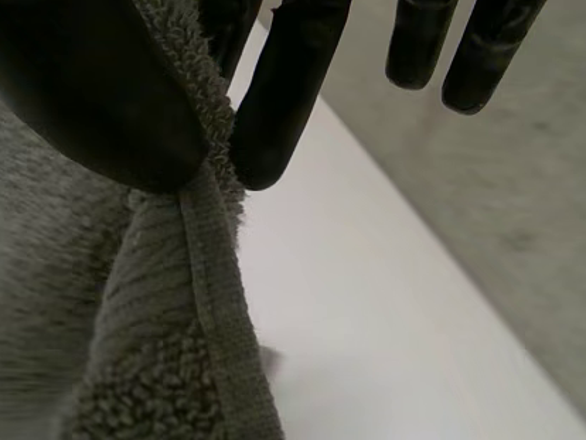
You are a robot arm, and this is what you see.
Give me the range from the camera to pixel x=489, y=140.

642 millimeters

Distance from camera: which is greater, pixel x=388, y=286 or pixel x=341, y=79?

pixel x=341, y=79

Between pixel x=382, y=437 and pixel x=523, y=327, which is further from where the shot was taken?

pixel x=523, y=327

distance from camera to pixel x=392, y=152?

722 millimeters

